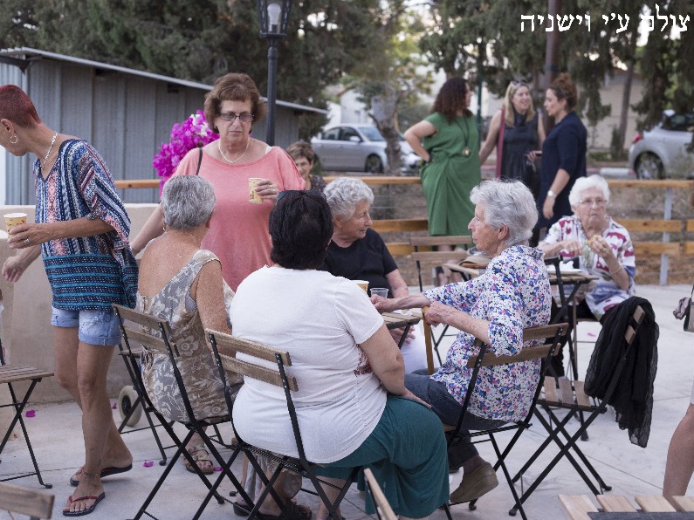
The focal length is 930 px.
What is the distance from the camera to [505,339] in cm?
333

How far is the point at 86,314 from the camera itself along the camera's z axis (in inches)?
151

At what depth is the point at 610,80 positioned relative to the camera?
1534 centimetres

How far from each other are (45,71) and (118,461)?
10.7 m

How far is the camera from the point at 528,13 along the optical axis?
44.0ft

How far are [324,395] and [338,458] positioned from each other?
22 cm

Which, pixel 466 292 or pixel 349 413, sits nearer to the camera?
pixel 349 413

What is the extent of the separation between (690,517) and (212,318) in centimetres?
189

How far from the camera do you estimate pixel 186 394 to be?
3494 millimetres

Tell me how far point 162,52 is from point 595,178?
13.0 meters

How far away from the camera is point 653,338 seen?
381 centimetres

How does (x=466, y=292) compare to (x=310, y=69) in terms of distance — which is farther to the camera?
(x=310, y=69)

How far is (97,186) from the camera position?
12.4 feet

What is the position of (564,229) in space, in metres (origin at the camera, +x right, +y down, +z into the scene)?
(1.28, -0.18, 5.47)

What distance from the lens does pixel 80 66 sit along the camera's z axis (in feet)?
45.9

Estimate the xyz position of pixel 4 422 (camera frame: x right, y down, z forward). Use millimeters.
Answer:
(-1743, 830, 4681)

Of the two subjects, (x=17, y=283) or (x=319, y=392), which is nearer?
(x=319, y=392)

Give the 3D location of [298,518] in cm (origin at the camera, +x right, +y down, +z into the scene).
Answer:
(-20, 107, 381)

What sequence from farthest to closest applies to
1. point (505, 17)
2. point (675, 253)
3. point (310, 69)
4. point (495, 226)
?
point (310, 69), point (505, 17), point (675, 253), point (495, 226)

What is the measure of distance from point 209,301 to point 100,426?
0.88 m

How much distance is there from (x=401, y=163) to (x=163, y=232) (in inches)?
788

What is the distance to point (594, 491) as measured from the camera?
4.15 m

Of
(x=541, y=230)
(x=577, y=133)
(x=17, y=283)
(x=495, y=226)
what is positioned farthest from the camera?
(x=541, y=230)
